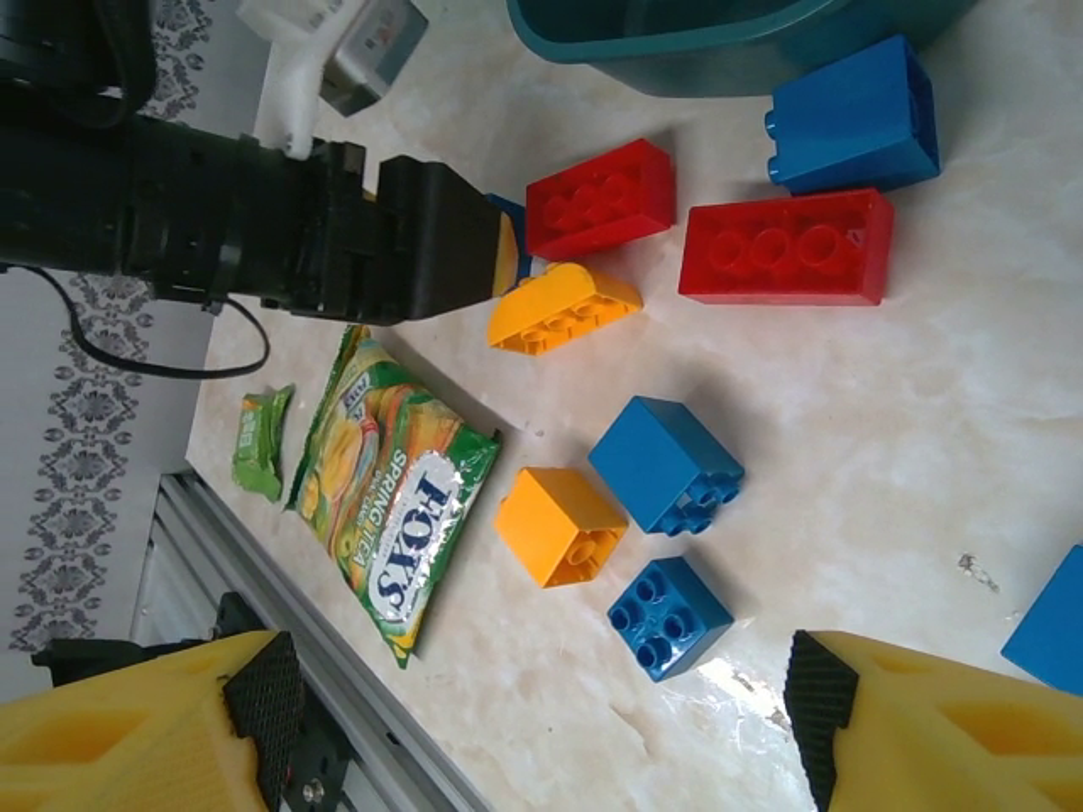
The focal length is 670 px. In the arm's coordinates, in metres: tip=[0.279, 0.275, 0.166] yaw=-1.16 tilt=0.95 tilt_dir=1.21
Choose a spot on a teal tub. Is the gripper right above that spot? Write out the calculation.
Teal tub: at (664, 46)
Where the gripper would land: (899, 582)
Gap right in the picture ≈ -0.031 m
Gap up in the picture ≈ 0.159 m
Picture right, in the arm's axes = (cos(yaw), sin(yaw)) = (cos(-1.16), sin(-1.16)) = (0.399, -0.917)
Picture up, in the arm's axes = (-sin(yaw), cos(yaw)) = (0.917, 0.399)
Move = gap right × picture right + gap up × picture up = -0.031 × (0.399, -0.917) + 0.159 × (0.917, 0.399) = (0.133, 0.092) m
Goal = tip + move = (0.279, 0.275) + (0.133, 0.092) = (0.412, 0.367) m
Distance to move = √(0.133² + 0.092²) = 0.162 m
Lined up (within 0.02 m)? 0.162 ≥ 0.02, so no
